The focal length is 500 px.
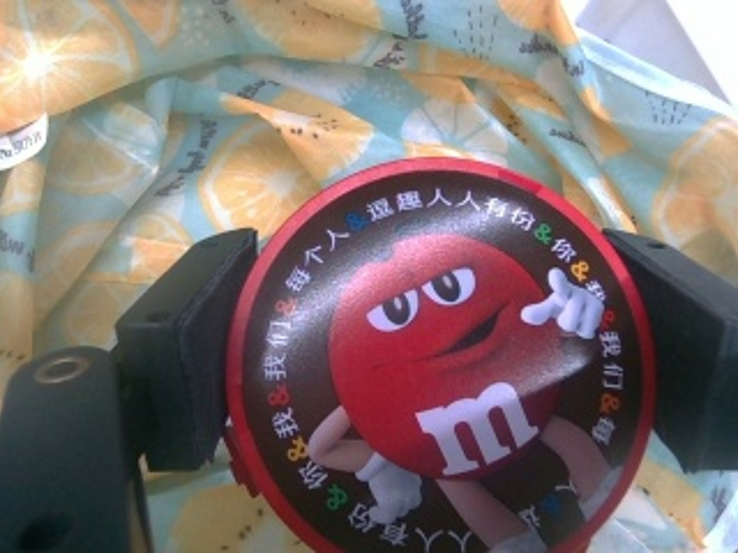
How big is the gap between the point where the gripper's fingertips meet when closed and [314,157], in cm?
6.5

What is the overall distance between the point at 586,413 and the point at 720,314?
0.083ft

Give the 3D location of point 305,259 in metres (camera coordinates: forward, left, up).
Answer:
(0.084, 0.010, 0.003)

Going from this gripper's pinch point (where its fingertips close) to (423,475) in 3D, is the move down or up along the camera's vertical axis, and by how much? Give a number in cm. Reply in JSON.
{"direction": "down", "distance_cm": 3.0}

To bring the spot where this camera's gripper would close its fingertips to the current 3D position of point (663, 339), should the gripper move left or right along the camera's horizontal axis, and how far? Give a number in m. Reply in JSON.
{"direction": "right", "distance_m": 0.035}

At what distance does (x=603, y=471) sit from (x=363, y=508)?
39 millimetres

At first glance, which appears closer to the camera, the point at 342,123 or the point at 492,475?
the point at 492,475

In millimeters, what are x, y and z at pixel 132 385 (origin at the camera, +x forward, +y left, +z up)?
(75, 34, -16)

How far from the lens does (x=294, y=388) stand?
0.082 metres

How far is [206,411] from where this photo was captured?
0.080 m

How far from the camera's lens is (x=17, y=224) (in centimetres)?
12.2

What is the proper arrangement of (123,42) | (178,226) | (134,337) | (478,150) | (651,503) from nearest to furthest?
(134,337) → (651,503) → (123,42) → (178,226) → (478,150)

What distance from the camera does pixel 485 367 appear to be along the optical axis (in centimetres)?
8.2

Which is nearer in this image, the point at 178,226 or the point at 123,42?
the point at 123,42

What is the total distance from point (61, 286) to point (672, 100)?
181 millimetres

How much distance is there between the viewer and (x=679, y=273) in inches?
3.29

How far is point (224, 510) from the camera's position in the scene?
12.4cm

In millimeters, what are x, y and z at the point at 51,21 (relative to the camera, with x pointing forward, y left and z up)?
(131, 81, 65)

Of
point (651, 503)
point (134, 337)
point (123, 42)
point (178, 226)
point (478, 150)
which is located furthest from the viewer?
point (478, 150)

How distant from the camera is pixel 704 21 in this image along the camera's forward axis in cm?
21.6

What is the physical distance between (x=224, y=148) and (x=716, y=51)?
0.214 m

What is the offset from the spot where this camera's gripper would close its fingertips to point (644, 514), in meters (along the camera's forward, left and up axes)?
(0.005, -0.051, -0.055)

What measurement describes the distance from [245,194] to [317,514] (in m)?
0.116

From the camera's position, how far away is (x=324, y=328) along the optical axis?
83 millimetres

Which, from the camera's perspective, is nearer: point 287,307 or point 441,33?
point 287,307

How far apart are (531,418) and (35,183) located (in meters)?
0.126

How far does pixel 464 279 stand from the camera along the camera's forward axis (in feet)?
0.273
